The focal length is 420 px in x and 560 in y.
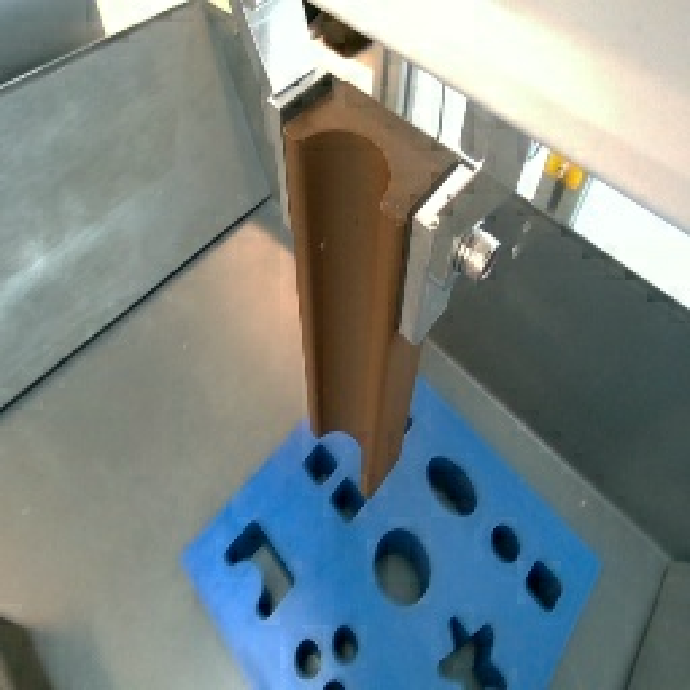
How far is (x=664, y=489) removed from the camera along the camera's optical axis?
355 mm

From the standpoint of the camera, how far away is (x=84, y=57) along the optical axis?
484 millimetres

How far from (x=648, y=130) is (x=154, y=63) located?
58.3 centimetres

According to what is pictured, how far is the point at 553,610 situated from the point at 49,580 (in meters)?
0.413

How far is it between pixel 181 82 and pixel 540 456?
53.8 centimetres

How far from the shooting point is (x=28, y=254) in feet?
1.488

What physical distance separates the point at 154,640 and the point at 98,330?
0.272 meters

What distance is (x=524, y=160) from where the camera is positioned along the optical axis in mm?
92

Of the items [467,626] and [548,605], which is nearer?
[467,626]

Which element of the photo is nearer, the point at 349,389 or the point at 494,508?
the point at 349,389

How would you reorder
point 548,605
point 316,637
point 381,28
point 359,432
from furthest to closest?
point 548,605, point 316,637, point 359,432, point 381,28

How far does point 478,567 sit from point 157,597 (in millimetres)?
266

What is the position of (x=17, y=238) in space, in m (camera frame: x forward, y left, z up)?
(0.450, 0.346, 0.086)

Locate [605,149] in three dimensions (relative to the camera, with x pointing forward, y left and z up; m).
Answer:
(0.069, -0.044, 0.024)

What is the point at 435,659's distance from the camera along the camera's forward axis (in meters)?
0.292

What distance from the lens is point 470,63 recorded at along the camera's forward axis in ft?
0.264

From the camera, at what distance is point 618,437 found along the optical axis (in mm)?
367

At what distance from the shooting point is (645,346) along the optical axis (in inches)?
12.87

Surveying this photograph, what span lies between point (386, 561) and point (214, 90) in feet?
1.598

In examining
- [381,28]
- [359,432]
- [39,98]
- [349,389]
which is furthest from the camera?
[39,98]

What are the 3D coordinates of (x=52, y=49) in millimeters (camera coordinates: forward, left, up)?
(559, 382, 297)

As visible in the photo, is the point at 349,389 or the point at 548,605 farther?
the point at 548,605

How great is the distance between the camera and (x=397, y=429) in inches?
7.70
